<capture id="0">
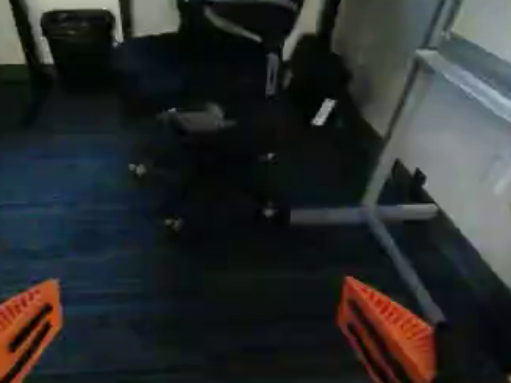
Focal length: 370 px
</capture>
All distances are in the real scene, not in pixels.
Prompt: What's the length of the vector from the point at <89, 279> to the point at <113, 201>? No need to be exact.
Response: 0.4 metres

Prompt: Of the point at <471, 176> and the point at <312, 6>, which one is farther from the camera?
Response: the point at <312, 6>

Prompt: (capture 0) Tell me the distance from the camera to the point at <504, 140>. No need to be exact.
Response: 1.2 metres

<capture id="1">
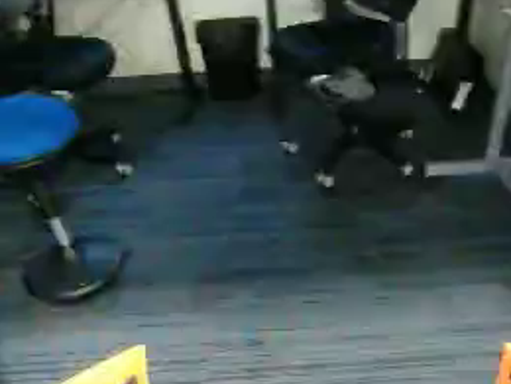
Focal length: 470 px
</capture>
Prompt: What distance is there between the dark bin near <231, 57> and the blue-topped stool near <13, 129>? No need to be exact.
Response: 1.8 metres

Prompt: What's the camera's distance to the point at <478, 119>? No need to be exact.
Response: 2.5 metres

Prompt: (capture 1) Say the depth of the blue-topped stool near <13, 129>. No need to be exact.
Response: 1.4 metres

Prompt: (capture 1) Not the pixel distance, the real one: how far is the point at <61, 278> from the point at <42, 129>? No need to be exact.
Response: 0.5 metres

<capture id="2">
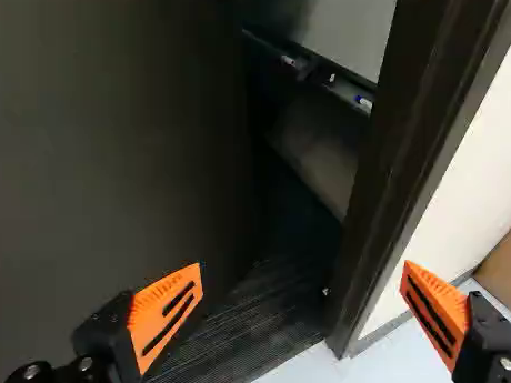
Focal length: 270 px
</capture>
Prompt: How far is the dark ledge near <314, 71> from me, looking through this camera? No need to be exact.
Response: 0.9 metres

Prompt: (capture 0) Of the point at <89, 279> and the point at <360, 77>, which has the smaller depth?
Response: the point at <89, 279>

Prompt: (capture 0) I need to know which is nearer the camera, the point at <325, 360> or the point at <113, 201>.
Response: the point at <325, 360>

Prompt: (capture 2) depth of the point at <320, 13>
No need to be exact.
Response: 0.9 metres

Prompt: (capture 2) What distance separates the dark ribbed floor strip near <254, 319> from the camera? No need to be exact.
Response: 1.0 metres

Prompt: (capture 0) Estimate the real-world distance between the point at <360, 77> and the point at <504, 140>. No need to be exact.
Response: 1.0 metres

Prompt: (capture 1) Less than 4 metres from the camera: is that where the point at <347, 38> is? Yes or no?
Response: yes

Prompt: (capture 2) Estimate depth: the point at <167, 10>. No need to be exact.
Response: 0.5 metres

